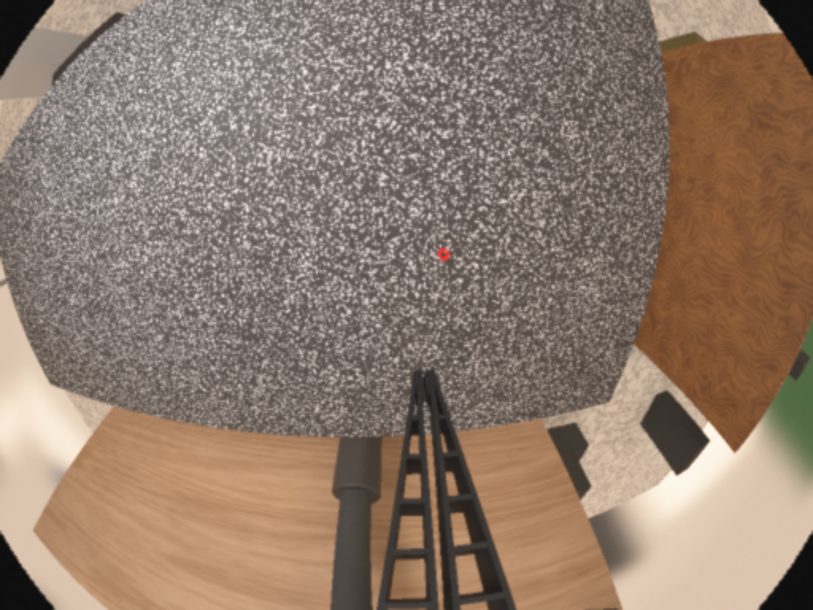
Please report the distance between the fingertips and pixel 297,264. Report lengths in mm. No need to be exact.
193 millimetres
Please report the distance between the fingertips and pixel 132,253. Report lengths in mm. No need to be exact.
390 millimetres
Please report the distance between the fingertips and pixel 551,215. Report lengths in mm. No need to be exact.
223 millimetres
